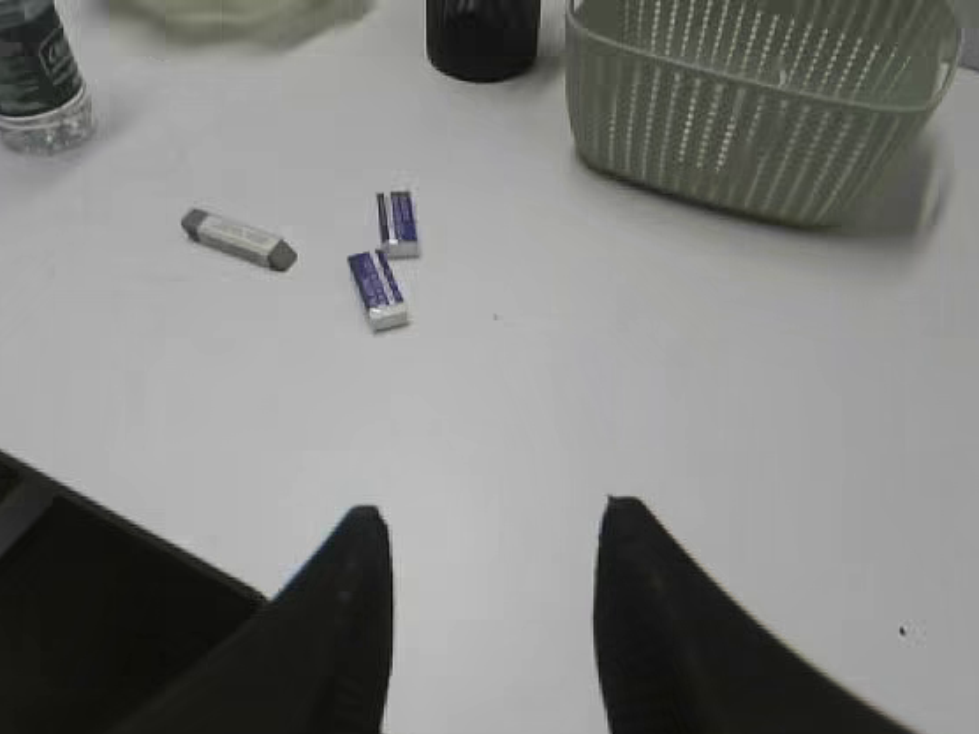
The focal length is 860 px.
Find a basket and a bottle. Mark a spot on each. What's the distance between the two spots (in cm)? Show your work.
Basket: at (772, 110), depth: about 44.5 cm
Bottle: at (13, 48), depth: about 46.5 cm
Offset in the image plane: about 40.1 cm
Depth offset = 46.5 - 44.5 = 2.0 cm
Straight-line distance = sqrt(offset in the image plane^2 + depth offset^2) = sqrt(40.1^2 + 2.0^2) = 40.1 cm
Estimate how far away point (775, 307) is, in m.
0.470
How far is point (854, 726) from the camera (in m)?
0.070
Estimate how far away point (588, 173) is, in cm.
53.3
